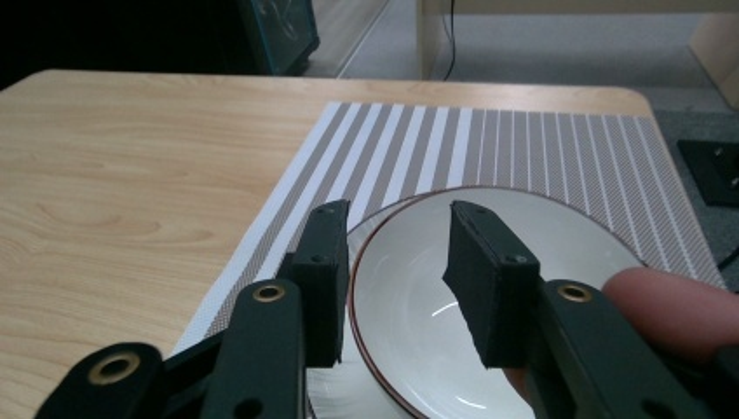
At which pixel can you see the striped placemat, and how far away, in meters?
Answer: (487, 149), 0.325 meters
